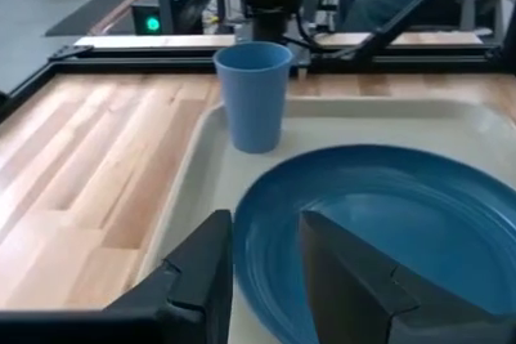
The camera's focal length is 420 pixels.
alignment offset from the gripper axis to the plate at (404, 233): 13.2 cm right and 12.6 cm down
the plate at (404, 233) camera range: 35.7 cm
